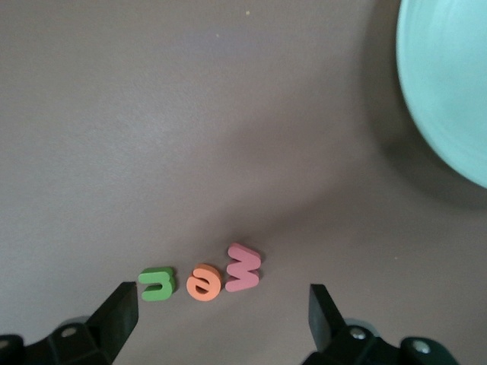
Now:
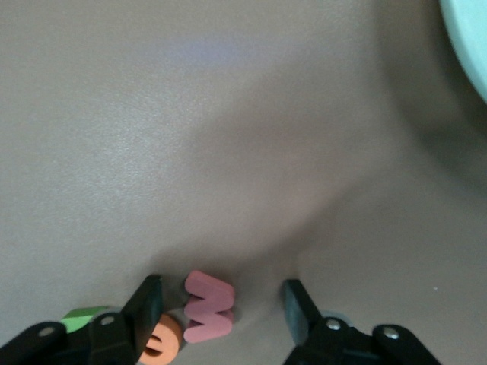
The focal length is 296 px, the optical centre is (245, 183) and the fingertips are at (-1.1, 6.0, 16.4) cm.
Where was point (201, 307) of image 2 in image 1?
[238, 267]
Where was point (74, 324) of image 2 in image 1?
[149, 277]
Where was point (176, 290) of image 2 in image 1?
[221, 255]
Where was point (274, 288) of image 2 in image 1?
[288, 255]
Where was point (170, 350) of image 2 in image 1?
[214, 290]
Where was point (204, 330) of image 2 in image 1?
[239, 283]
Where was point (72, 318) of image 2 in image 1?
[148, 274]
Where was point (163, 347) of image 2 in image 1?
[209, 288]
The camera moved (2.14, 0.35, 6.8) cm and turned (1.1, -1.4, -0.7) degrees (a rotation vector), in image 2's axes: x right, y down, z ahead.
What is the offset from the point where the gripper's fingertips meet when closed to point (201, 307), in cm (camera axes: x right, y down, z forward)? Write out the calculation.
In image 1: (238, 267)
Lens distortion: small
With the camera's turn undone = (238, 267) rotated by (-1.1, 1.4, 0.7) degrees = (244, 273)
Parallax in x = 244 - 201 = 43 px
Pixels from centre = 244 - 245 = -1 px
Depth = (focal length * move right - pixels from centre * move ahead) / parallax = (296 * 2.14 - (-1) * 6.8) / 43 = (633.44 - (-6.8)) / 43 = 640.24 / 43 = 14.9 cm
Right of the camera = (x - centre x) * depth / focal length = (201 - 245) * 14.9 / 296 = -2.2 cm
Down from the camera = (y - centre y) * depth / focal length = (307 - 183) * 14.9 / 296 = 6.2 cm
From the fingertips = (right, down, depth) - fingertips = (-2.2, 6.2, 14.9) - (-1.1, 6.0, 16.4) = (-1.1, 0.2, -1.5) cm
Is that point where the fingertips would close? yes
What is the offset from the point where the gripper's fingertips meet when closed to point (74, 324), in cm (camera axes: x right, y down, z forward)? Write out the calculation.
In image 1: (149, 277)
Lens distortion: small
With the camera's turn undone = (149, 277) rotated by (-1.1, 1.4, 0.7) degrees = (155, 281)
Parallax in x = 155 - 74 = 81 px
Pixels from centre = 155 - 245 = -90 px
Depth = (focal length * move right - pixels from centre * move ahead) / parallax = (296 * 2.14 - (-90) * 6.8) / 81 = (633.44 - (-612)) / 81 = 1245.44 / 81 = 15.4 cm
Right of the camera ~ -9.1 cm
Down from the camera ~ 7.4 cm
From the fingertips = (right, down, depth) - fingertips = (-9.1, 7.4, 15.4) - (-1.1, 6.0, 16.4) = (-8.0, 1.4, -1.0) cm
Is that point where the fingertips would close? no
